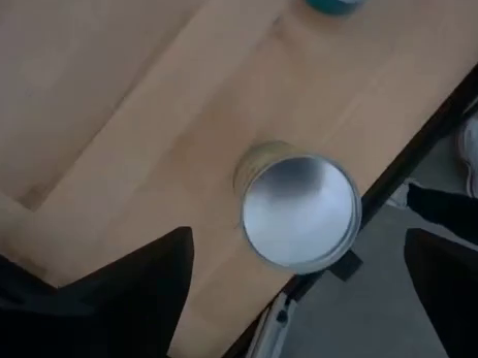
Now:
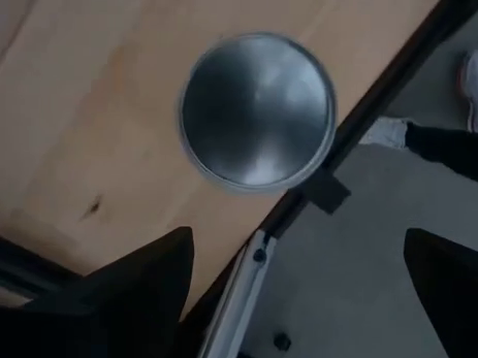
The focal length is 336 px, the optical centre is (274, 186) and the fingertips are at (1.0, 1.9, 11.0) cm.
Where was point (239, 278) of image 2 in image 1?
[264, 335]
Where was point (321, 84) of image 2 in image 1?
[350, 194]
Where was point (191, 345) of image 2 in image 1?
out of view
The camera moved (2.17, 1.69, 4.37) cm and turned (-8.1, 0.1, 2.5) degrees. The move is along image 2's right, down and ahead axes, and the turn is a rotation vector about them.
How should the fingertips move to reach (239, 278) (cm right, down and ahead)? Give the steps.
Same point in image 1: (264, 335)
Lens distortion: small
Corrected for the turn = (264, 335) rotated by (8.1, -0.1, -2.5) degrees = (269, 281)
Parallax in x = 269 − 239 = 30 px
Pixels from centre = 269 − 274 = -5 px
Depth = (focal length × move right − pixels from centre × move ahead) ÷ parallax = (336 × 2.17 − (-5) × 4.37) ÷ 30 = (729.12 − (-21.85)) ÷ 30 = 750.97 ÷ 30 = 25.0 cm
Right of the camera = (x − centre x) × depth ÷ focal length = (239 − 274) × 25.0 ÷ 336 = -2.6 cm
Down from the camera = (y − centre y) × depth ÷ focal length = (278 − 186) × 25.0 ÷ 336 = 6.8 cm
From the fingertips = (right, down, depth) − fingertips = (-2.6, 6.8, 25.0) − (1.0, 1.9, 11.0) = (-3.6, 4.9, 14.0) cm
Between the fingers? no
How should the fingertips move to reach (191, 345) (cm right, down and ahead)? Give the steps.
Same point in image 1: out of view, so can't triangulate
Estimated depth ≈ 25.7 cm
Right of the camera = (x − centre x) × depth ÷ focal length = (191 − 274) × 25.7 ÷ 336 = -6.3 cm
Down from the camera = (y − centre y) × depth ÷ focal length = (345 − 186) × 25.7 ÷ 336 = 12.2 cm
From the fingertips = (right, down, depth) − fingertips = (-6.3, 12.2, 25.7) − (1.0, 1.9, 11.0) = (-7.3, 10.3, 14.7) cm
Between the fingers? no
